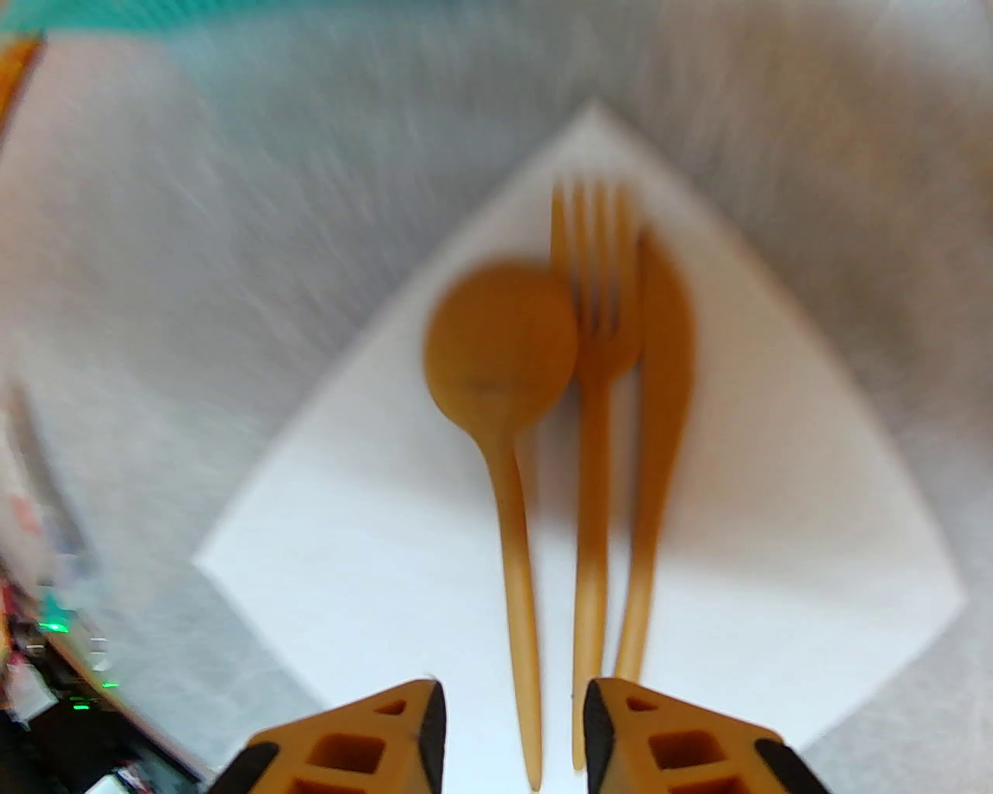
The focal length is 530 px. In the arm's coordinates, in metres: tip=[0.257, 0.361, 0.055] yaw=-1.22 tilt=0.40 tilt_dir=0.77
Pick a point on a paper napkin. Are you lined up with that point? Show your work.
Paper napkin: pixel (374, 526)
Spot straight below the gripper: (543, 578)
Gap right in the image ~ -0.051 m
Gap up in the image ~ 0.012 m
Image right, in the arm's axes = (cos(yaw), sin(yaw)) = (cos(-1.22), sin(-1.22)) = (0.344, -0.939)
Image up, in the arm's axes = (-sin(yaw), cos(yaw)) = (0.939, 0.344)
Move = gap right * image right + gap up * image up = -0.051 * (0.344, -0.939) + 0.012 * (0.939, 0.344) = (-0.006, 0.052) m
Goal = tip + move = (0.257, 0.361) + (-0.006, 0.052) = (0.251, 0.413) m
Distance to move = sqrt((-0.006)**2 + 0.052**2) = 0.052 m
Lined up (within 0.02 m)? 0.052 >= 0.02, so no
